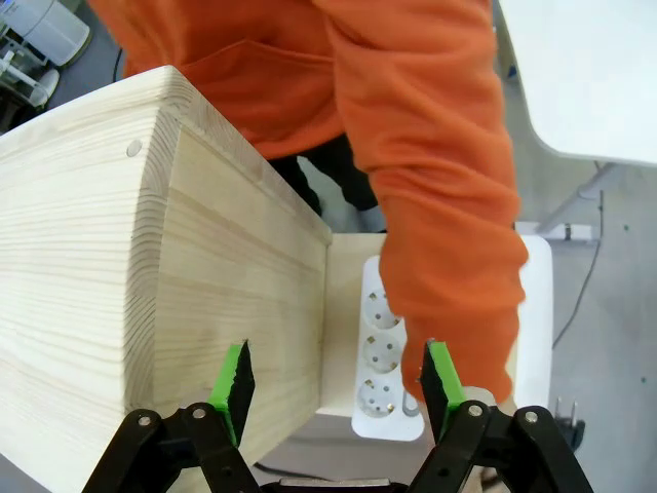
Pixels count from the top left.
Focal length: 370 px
[request] How far does pixel <479, 418> lie from the point of view of this shot?
[reply] 8.8 centimetres
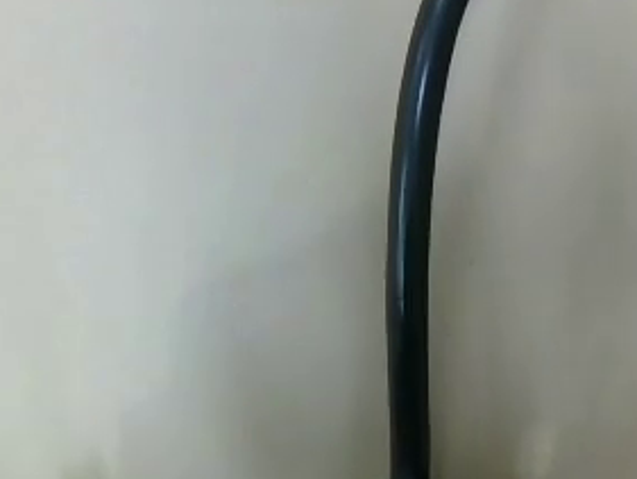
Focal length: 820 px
[request] How far does pixel <452, 468> lie from the point of view of this shot?
[reply] 15.3 centimetres
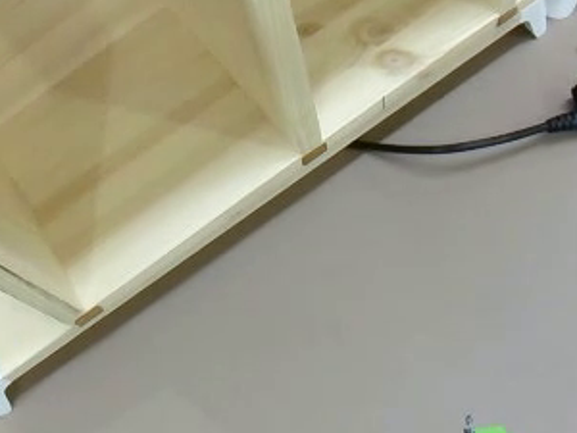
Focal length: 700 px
[request] How far does pixel <264, 426> lie from the point of view of this shot?
[reply] 47.6 centimetres
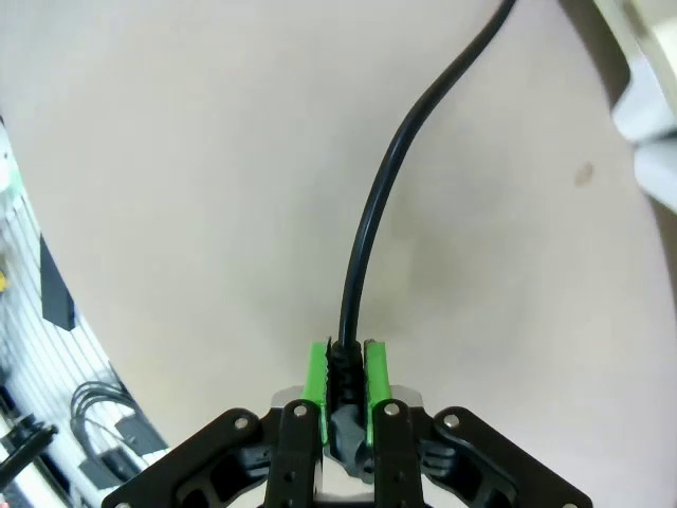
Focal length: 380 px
[request] How far does pixel <552, 139> lie from the point of view of this shot?
[reply] 18.3 centimetres
